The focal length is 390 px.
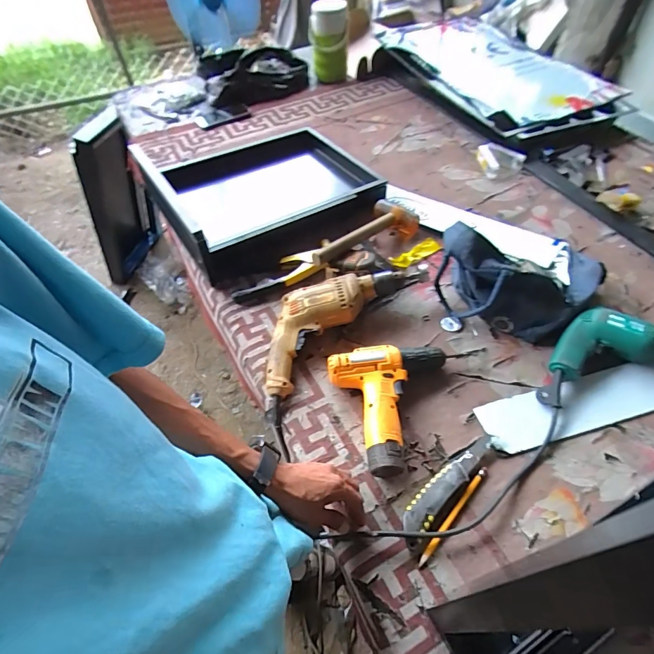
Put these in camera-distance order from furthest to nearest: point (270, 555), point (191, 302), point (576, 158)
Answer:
point (191, 302), point (576, 158), point (270, 555)

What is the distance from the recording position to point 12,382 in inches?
6.99

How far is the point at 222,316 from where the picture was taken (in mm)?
771

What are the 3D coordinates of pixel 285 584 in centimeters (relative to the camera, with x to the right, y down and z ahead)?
(-3.6, 22.1, 33.6)

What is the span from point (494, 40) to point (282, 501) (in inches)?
61.44

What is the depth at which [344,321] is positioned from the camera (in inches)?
27.40

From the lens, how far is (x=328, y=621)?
1.04m

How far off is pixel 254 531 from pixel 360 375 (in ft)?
1.03

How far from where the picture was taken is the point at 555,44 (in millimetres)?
2154

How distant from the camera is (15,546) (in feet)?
0.53

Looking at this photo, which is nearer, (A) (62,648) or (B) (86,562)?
(A) (62,648)

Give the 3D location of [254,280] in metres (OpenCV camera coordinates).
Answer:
(-0.151, -0.097, 0.812)

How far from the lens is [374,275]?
0.72 meters

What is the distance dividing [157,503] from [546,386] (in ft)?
1.91

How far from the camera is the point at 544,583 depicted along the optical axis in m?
0.44

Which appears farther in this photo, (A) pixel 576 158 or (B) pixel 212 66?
(B) pixel 212 66

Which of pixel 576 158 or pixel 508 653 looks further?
pixel 576 158

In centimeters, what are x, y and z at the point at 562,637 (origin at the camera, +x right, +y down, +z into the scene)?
(24.8, 32.8, 41.3)

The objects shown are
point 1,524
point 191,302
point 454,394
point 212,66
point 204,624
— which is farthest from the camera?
point 191,302

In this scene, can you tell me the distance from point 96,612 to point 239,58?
157.3 centimetres

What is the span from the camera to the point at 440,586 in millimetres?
477

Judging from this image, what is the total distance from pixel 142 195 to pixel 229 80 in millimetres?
888

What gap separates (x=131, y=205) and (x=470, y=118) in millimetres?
1750
